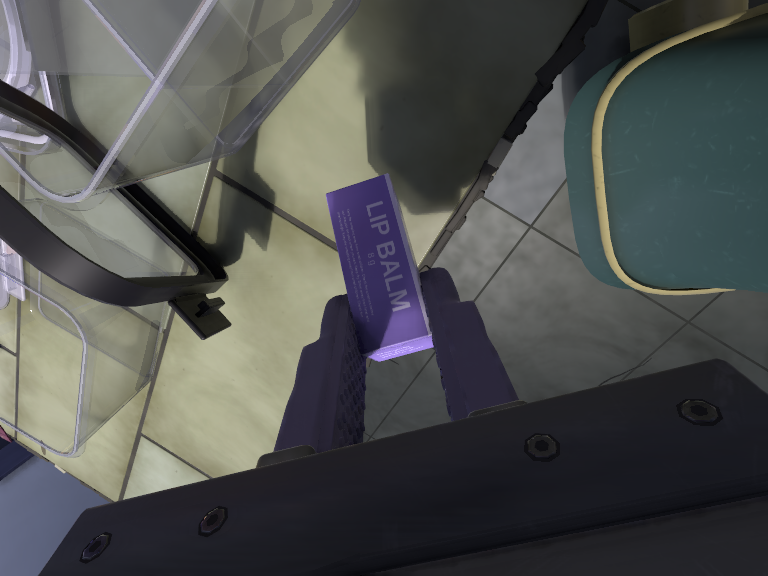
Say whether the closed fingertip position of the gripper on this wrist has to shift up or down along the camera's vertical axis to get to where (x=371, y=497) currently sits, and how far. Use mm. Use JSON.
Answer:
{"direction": "down", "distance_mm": 24}

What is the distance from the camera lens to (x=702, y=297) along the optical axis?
83.9 centimetres

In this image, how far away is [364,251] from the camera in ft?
0.47

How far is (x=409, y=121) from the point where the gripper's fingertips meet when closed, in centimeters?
9.7

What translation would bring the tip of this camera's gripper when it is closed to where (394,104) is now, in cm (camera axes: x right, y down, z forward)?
(0.2, -9.5, 4.0)

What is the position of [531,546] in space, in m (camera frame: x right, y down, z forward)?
(0.017, 0.030, 0.046)

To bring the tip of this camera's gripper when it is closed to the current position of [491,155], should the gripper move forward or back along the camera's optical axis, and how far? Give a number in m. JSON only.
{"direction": "forward", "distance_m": 0.037}

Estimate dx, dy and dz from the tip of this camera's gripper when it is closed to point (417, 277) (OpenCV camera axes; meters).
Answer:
(0.008, -0.010, -0.015)

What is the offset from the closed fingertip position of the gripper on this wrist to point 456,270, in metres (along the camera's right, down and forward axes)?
(0.171, -0.048, 0.805)

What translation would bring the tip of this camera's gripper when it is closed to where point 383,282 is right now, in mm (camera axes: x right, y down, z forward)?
(-3, -8, -14)

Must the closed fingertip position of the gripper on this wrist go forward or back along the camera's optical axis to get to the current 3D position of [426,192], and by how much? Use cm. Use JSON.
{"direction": "forward", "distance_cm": 5.3}

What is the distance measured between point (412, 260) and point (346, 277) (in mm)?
24

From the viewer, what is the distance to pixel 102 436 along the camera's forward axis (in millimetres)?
376

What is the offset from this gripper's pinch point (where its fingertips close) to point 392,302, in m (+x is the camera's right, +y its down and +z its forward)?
(0.000, -0.001, -0.016)

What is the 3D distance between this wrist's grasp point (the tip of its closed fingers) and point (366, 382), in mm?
1053

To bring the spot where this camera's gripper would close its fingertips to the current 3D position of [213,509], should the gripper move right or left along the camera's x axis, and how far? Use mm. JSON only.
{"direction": "left", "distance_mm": 30}

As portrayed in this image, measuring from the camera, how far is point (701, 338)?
2.862 ft

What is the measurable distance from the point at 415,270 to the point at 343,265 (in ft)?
0.09

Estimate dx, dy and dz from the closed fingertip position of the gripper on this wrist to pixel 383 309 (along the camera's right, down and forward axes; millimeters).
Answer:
(-3, 1, -16)

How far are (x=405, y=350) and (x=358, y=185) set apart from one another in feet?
0.21
